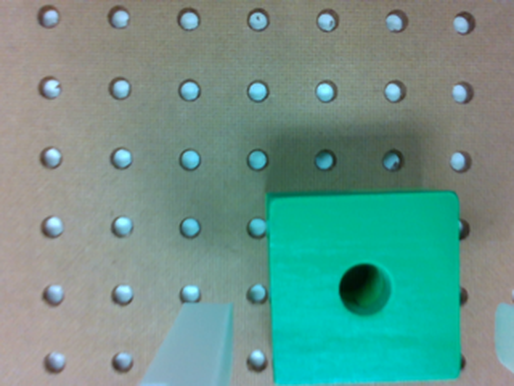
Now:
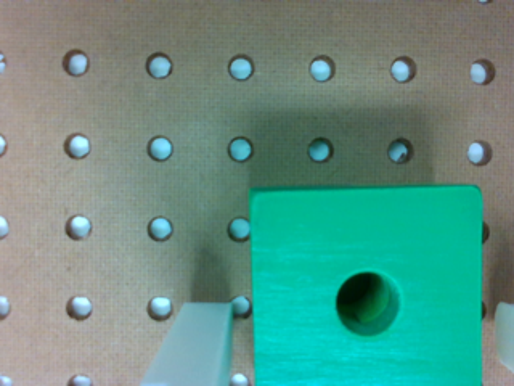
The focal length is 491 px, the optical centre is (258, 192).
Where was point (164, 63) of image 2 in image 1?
[193, 88]
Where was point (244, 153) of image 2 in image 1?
[261, 163]
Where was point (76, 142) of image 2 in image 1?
[120, 155]
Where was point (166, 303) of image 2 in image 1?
[195, 290]
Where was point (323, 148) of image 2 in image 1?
[328, 158]
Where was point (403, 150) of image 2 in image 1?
[396, 159]
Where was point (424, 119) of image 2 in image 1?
[414, 133]
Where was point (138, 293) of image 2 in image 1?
[172, 283]
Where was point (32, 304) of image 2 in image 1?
[83, 292]
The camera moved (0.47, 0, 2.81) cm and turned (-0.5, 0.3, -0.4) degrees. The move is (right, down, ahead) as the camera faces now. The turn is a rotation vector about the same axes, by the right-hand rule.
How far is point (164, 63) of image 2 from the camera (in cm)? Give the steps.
In image 1: (193, 88)
Lens distortion: small
Without the rotation = (193, 88) rotated by (0.5, -0.3, 0.4) degrees = (191, 83)
Disparity in x = 191 - 164 = 27 px
Pixels from centre = 191 - 258 = -67 px
Depth = (focal length * move right - pixels from centre * move ahead) / disparity = (491 * 0.47 - (-67) * 2.81) / 27 = (230.77 - (-188.27)) / 27 = 419.04 / 27 = 15.5 cm
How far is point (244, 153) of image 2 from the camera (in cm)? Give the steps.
In image 1: (261, 163)
Lens distortion: small
Without the rotation = (261, 163) rotated by (0.5, -0.3, 0.4) degrees = (259, 159)
Disparity in x = 259 - 244 = 15 px
Pixels from centre = 259 - 258 = 1 px
Depth = (focal length * move right - pixels from centre * move ahead) / disparity = (491 * 0.47 - 1 * 2.81) / 15 = (230.77 - 2.81) / 15 = 227.96 / 15 = 15.2 cm
